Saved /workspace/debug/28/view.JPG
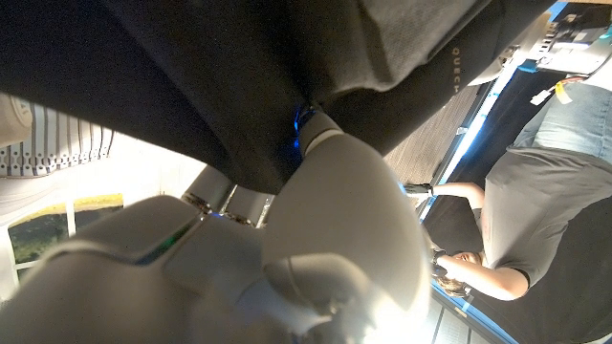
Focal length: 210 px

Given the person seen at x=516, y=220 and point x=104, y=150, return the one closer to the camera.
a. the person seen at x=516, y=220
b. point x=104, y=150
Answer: b. point x=104, y=150
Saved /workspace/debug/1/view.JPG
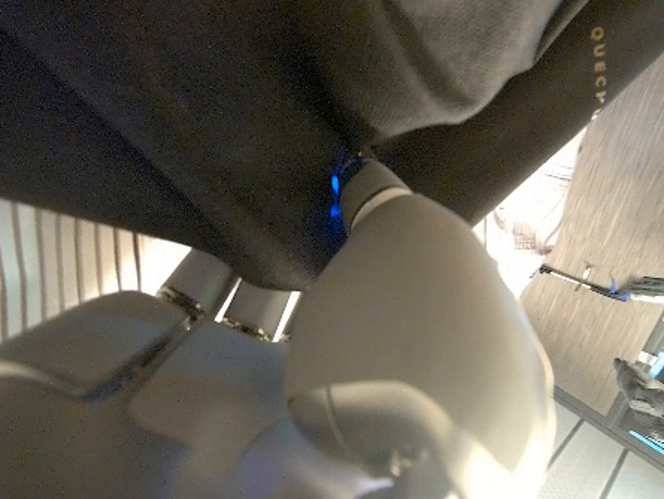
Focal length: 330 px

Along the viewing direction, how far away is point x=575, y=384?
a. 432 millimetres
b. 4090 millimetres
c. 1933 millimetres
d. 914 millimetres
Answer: c. 1933 millimetres
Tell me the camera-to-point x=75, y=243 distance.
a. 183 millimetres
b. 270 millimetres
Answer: b. 270 millimetres
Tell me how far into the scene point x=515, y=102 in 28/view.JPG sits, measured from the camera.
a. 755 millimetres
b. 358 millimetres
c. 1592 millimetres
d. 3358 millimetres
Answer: c. 1592 millimetres
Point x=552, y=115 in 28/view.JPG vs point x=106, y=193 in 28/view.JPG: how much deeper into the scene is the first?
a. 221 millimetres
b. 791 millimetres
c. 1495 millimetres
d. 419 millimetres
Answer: d. 419 millimetres
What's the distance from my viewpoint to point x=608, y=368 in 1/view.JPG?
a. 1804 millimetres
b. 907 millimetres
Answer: a. 1804 millimetres
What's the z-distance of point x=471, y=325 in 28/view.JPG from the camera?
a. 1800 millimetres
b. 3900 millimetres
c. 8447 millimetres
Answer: a. 1800 millimetres
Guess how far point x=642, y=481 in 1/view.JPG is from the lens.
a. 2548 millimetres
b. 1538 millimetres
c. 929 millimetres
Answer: b. 1538 millimetres
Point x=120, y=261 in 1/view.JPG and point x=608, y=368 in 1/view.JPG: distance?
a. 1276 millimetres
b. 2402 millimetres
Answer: b. 2402 millimetres
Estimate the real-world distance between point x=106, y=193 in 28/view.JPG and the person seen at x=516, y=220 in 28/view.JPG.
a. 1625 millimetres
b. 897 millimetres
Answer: a. 1625 millimetres
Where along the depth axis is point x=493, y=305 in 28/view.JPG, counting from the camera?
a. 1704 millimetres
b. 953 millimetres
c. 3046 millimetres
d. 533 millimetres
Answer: a. 1704 millimetres
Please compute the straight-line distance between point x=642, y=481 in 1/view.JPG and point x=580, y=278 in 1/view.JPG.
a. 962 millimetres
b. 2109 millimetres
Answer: a. 962 millimetres
